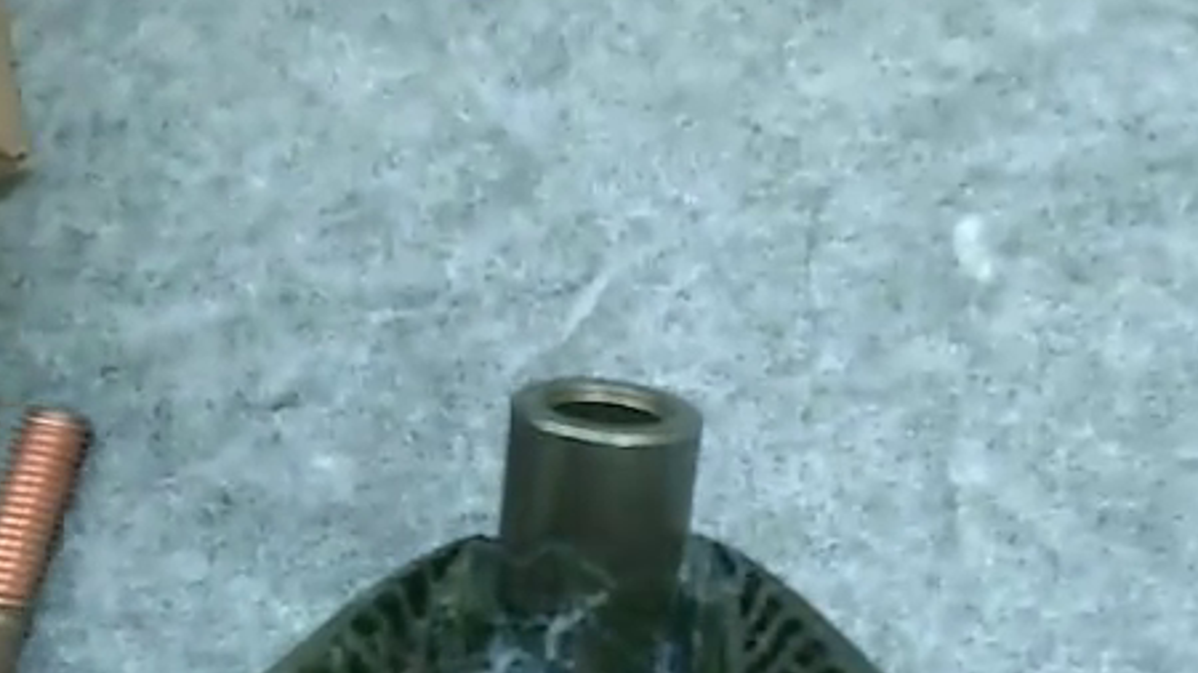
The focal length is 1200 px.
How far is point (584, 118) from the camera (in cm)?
17.6
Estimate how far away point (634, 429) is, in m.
0.11
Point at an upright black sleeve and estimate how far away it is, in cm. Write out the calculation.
Pixel: (597, 477)
Edges: (473, 570), (690, 589)
Size in pixels = √((690 - 473)² + (589 - 570)²) = 218 px
True size ≈ 2.1 cm
Distance from the camera = focal length × true size / size in pixels = 1200 × 2.1 / 218 = 11.6 cm
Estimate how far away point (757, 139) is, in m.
0.17
